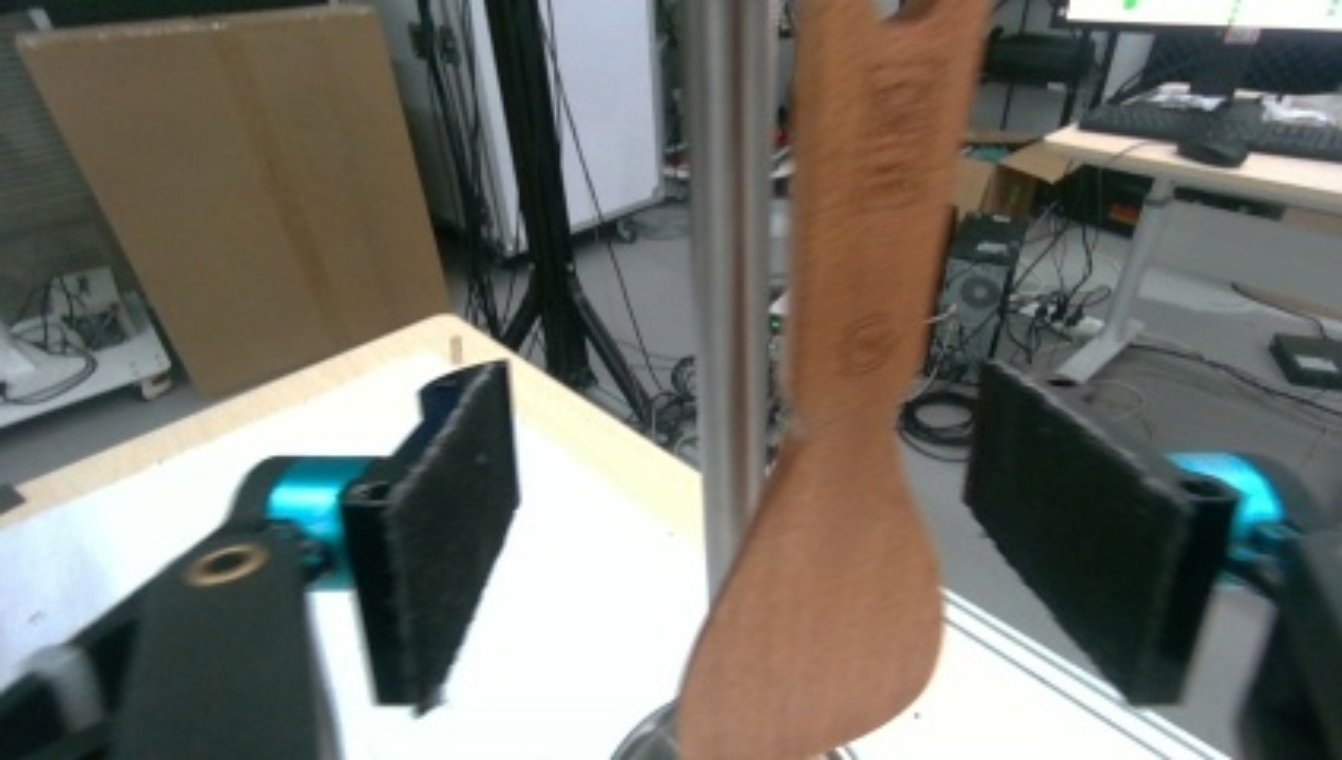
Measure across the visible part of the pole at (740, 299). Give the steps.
True size ≈ 1.8 cm
Endpoints: (694, 299), (767, 299)
Size in pixels = 767 − 694 = 73 px
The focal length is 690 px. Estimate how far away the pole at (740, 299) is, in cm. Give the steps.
Distance from the camera = focal length × true size ÷ size in pixels = 690 × 1.8 ÷ 73 = 17.0 cm
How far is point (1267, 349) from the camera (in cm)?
179.7
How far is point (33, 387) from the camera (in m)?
1.812
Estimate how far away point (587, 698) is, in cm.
40.5
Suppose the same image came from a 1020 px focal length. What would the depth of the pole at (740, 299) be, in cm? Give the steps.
Distance from the camera = focal length × true size ÷ size in pixels = 1020 × 1.8 ÷ 73 = 25.2 cm
